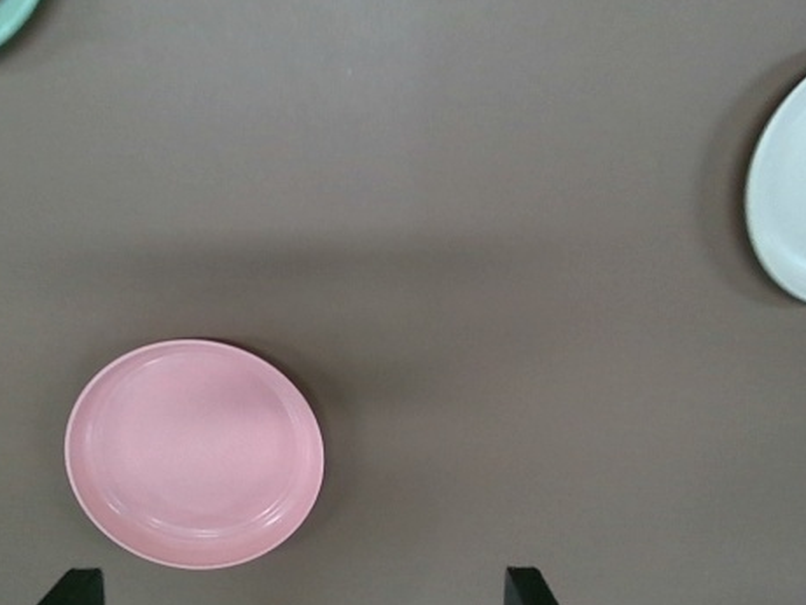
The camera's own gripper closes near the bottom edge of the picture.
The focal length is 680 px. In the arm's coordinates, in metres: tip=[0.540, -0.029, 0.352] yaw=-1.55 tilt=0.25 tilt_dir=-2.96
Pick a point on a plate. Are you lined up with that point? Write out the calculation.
Plate: at (194, 457)
Where the gripper would land: (314, 251)
Error right in the image ≈ -0.102 m
Error up in the image ≈ -0.165 m
Image right, in the arm's axes = (cos(yaw), sin(yaw)) = (cos(-1.55), sin(-1.55)) = (0.021, -1.000)
Image up, in the arm's axes = (-sin(yaw), cos(yaw)) = (1.000, 0.021)
Move = error right × image right + error up × image up = -0.102 × (0.021, -1.000) + (-0.165) × (1.000, 0.021) = (-0.167, 0.099) m
Target = tip + move = (0.540, -0.029) + (-0.167, 0.099) = (0.373, 0.070) m
Distance to move = √((-0.167)² + 0.099²) = 0.194 m
Lined up (within 0.02 m)? 0.194 ≥ 0.02, so no
